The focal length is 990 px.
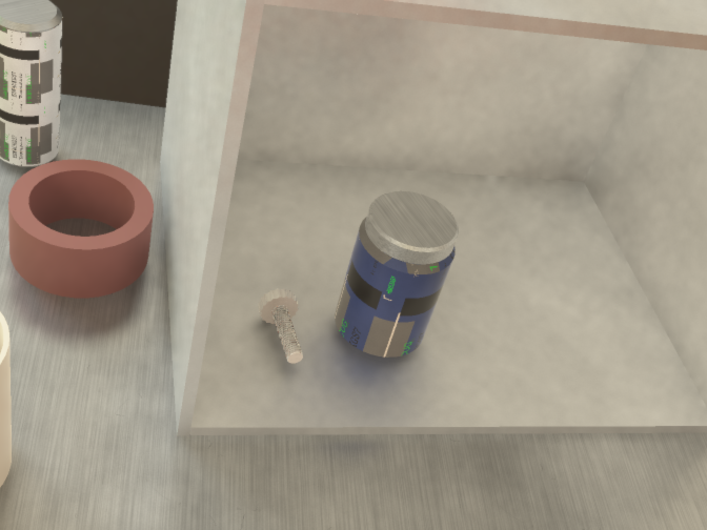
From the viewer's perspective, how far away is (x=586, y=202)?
3.081 ft

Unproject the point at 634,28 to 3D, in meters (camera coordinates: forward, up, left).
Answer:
(0.493, 0.116, -0.138)

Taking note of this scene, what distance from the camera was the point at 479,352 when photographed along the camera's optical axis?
75.8 centimetres

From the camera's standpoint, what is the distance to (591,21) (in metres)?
0.487

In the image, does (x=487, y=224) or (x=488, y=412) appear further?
(x=487, y=224)

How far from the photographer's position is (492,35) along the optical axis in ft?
2.726

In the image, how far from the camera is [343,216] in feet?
2.772

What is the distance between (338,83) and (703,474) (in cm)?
41.9

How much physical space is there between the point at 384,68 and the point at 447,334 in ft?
0.766

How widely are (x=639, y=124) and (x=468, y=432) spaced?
0.339 metres

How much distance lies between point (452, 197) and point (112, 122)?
31.3 cm

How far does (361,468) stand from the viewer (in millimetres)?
664

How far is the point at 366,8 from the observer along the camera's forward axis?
1.503ft

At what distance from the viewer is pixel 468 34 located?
82.6 centimetres

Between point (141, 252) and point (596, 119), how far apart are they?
43.7cm

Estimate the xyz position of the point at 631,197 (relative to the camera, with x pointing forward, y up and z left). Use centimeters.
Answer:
(88.1, 6.0, -24.5)

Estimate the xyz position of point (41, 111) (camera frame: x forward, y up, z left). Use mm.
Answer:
(780, 121, 247)

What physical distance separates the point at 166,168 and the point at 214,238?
27.5 centimetres

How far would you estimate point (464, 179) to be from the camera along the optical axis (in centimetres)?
92.4
